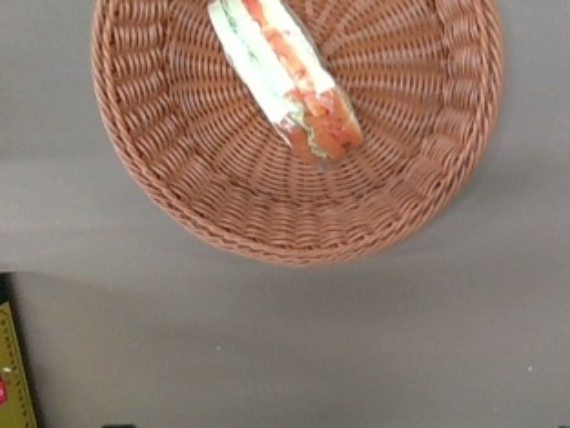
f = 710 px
[request] How big is the depth gap between the surface at (445, 221) and the surface at (478, 75)? No need to be exact. Tell me briefly.
[reply] Estimated 8 cm.
[request] What is the Euclidean distance between the surface at (461, 157) and the surface at (370, 68)? No need to be exact. Tell me briefly.
[reply] Straight line: 10 cm.
[request] If I'm looking through this camera, how far away is the surface at (121, 132)? No need to be exact. Tell me briefly.
[reply] Roughly 55 cm from the viewpoint.
[request] For this image, determine the depth of the surface at (370, 68). No need to be exact. Tell me briefly.
[reply] That's 54 cm.
[request] Is the surface at (390, 19) less than 26 cm out from the lens?
[reply] No
[request] What is the direct line distance between the surface at (478, 75) and the surface at (445, 221)? No need to be exact. Tell me briefly.
[reply] 13 cm
[request] So how far away from us is the surface at (461, 157) in this picture? No need to be exact. Tell me briefly.
[reply] Approximately 51 cm.
